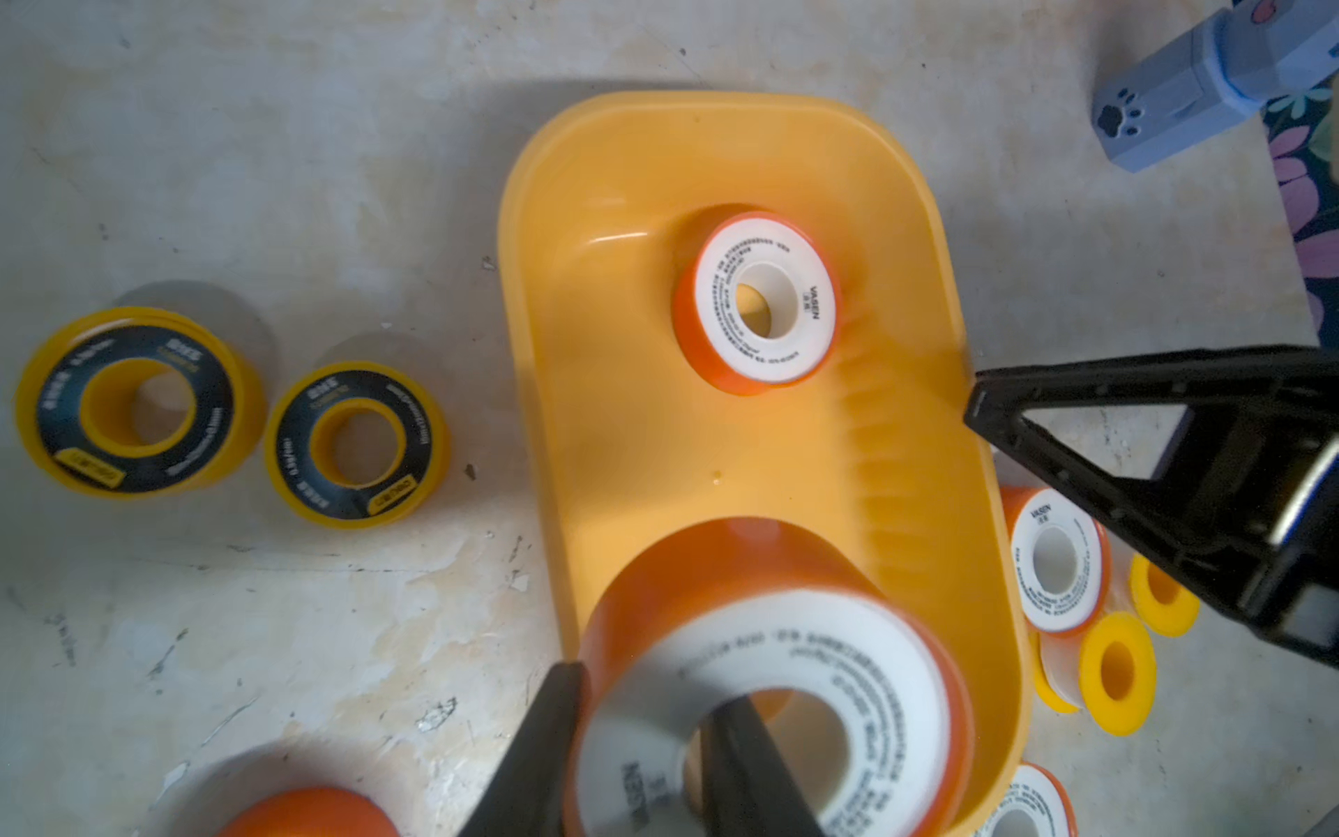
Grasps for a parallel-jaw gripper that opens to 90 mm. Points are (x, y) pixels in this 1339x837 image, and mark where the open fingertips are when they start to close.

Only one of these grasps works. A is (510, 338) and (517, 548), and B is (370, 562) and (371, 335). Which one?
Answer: B

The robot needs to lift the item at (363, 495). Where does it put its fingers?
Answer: [[346, 557], [394, 342]]

